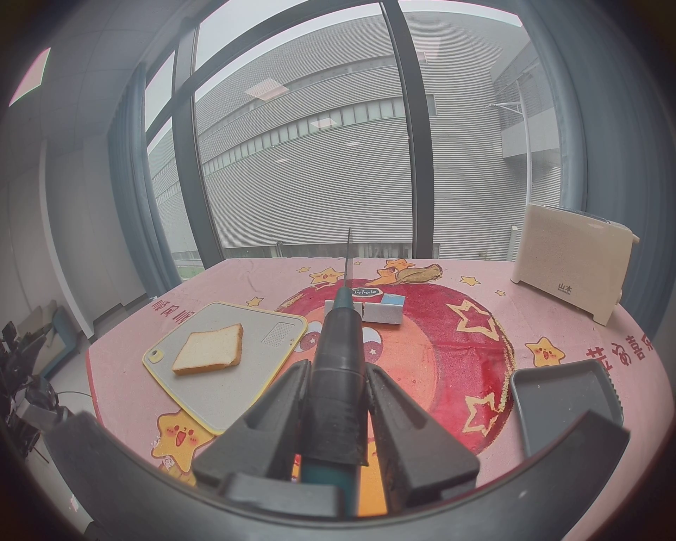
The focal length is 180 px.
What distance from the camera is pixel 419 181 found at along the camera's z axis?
1.938ft

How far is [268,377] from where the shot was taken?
186 millimetres

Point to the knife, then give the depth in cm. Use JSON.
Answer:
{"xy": [338, 367], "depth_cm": 6.8}

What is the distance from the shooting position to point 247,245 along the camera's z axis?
1225 millimetres

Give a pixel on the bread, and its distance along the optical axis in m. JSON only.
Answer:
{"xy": [210, 348], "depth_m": 0.215}

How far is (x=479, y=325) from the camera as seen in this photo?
0.214 m

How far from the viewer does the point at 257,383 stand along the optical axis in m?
0.178

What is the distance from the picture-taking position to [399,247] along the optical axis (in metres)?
0.879

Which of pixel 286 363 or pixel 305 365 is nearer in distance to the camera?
pixel 305 365

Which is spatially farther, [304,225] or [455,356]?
[304,225]

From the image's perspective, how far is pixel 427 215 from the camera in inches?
25.18

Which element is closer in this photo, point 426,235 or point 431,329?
point 431,329

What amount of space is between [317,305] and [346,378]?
0.259m

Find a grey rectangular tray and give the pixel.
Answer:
[564,405]

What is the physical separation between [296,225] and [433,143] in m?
0.797

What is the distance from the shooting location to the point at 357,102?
64.3cm

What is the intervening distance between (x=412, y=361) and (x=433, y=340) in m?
0.045

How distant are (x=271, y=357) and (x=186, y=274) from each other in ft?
7.161

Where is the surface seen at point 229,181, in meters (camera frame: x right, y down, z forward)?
(-0.721, -0.597, 1.050)

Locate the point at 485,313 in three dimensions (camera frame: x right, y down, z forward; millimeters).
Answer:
(230, 67, 232)
